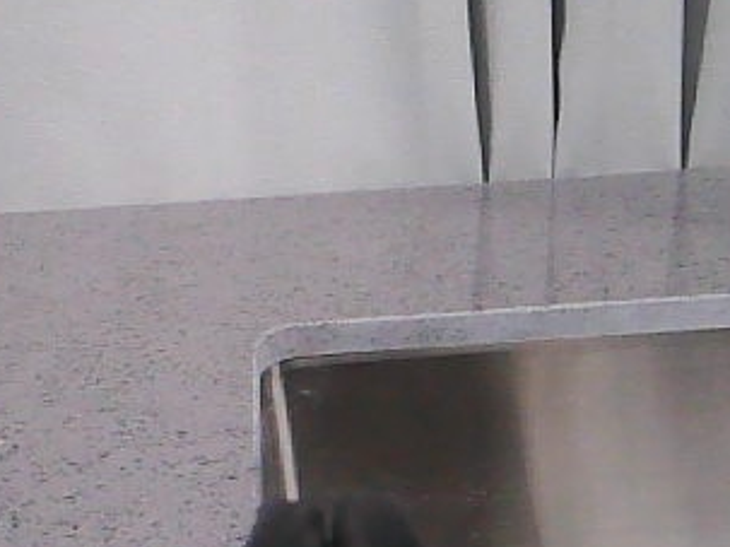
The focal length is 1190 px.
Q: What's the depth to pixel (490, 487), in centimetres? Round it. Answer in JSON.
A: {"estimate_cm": 44}
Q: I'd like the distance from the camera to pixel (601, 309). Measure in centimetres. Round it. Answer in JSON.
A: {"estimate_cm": 47}
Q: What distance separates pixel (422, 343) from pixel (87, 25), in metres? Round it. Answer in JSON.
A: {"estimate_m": 0.29}
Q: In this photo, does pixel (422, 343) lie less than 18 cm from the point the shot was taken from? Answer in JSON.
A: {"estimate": false}
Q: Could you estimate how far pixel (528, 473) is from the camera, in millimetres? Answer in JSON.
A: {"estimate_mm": 440}
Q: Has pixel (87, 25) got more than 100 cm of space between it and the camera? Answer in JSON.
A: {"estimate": false}
